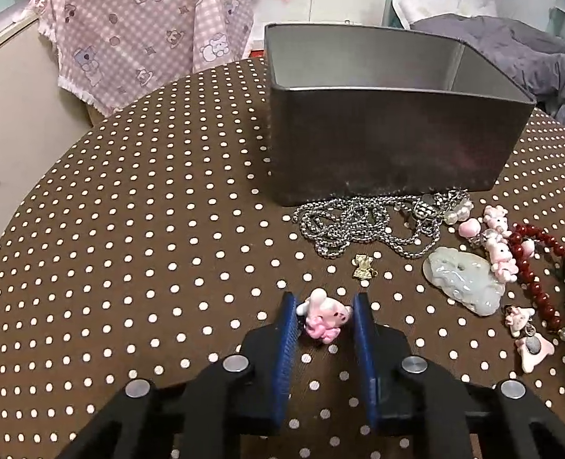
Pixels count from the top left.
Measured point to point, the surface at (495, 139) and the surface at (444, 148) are 3.3 cm apart.
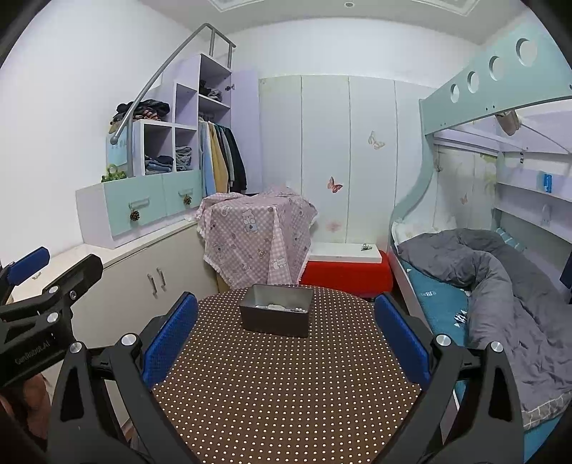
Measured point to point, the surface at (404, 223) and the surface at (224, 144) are 155.1 cm apart.
